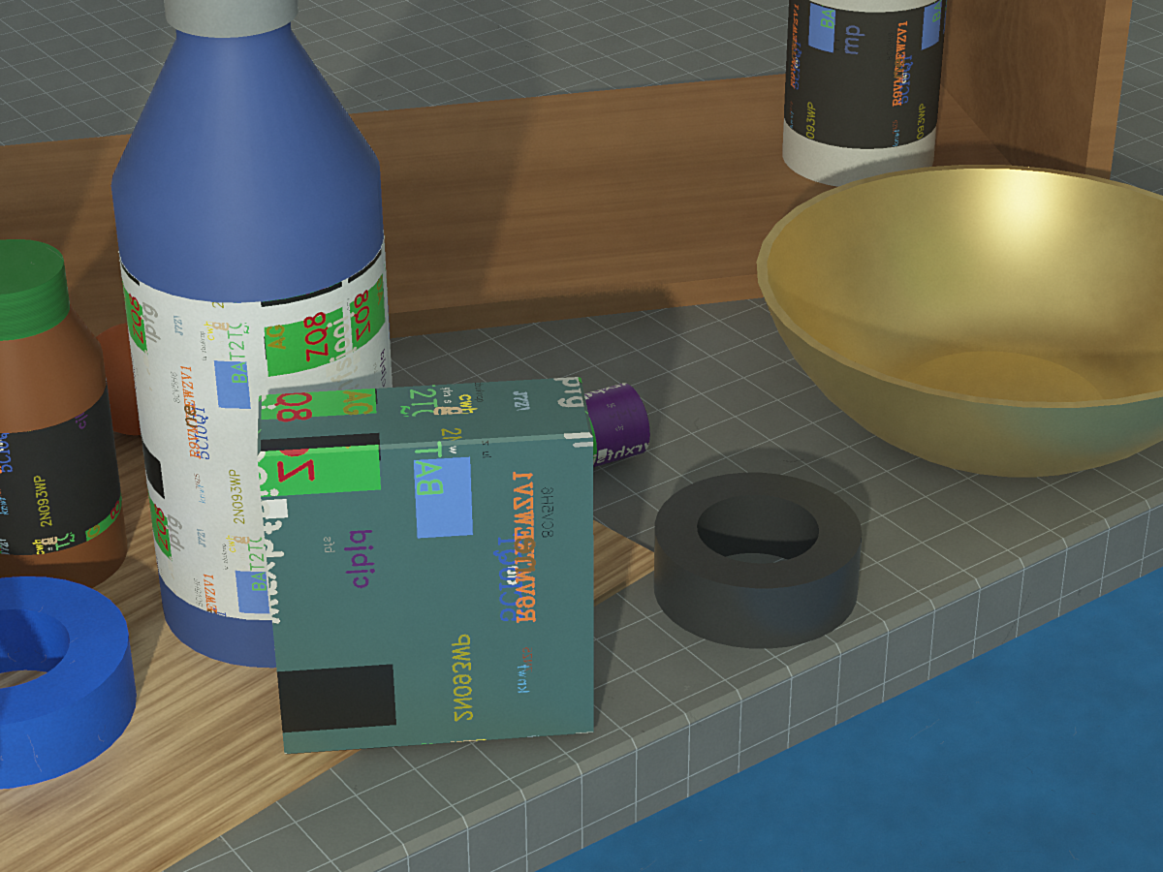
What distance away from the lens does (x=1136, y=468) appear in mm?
673

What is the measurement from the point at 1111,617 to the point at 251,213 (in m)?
1.680

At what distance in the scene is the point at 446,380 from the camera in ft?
2.352

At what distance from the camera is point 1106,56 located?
2.432ft

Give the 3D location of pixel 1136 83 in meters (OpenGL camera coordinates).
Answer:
(0.215, 0.136, -0.907)

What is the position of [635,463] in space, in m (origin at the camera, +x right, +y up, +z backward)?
(0.016, -0.008, -0.676)

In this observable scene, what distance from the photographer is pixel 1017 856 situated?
1834 mm

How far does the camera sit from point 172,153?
0.529 meters

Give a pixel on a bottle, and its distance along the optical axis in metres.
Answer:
[239,293], 0.534 metres

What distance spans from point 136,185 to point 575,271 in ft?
0.799

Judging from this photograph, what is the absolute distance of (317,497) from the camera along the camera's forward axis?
52.4cm

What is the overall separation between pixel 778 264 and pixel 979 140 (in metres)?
0.181

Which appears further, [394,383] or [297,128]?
[394,383]

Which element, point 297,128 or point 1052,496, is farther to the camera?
point 1052,496

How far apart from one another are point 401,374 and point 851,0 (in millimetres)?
199

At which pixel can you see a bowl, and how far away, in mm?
(980, 313), 732 mm

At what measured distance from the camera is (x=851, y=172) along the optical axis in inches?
31.73

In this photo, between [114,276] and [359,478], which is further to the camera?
[114,276]

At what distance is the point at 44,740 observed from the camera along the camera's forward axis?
54.8 centimetres
